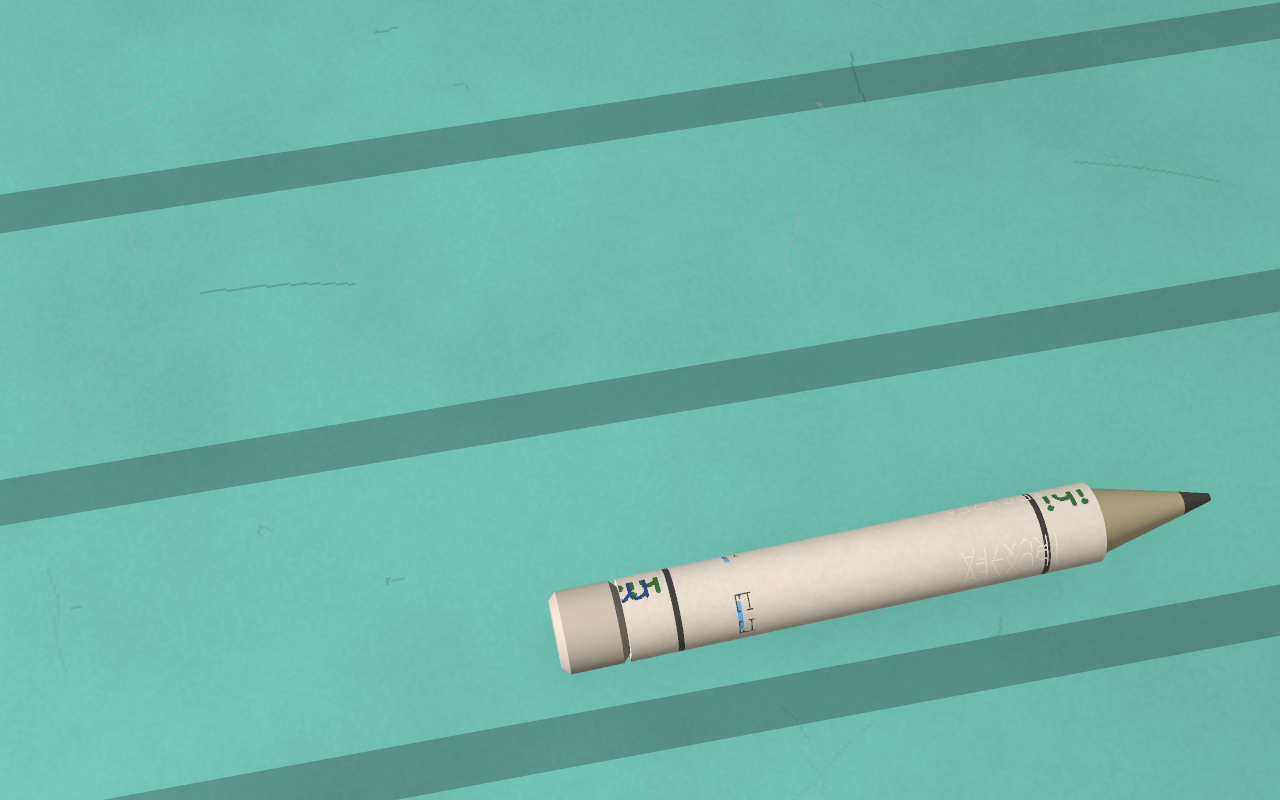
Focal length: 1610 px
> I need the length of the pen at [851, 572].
90 mm
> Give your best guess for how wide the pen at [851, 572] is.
11 mm
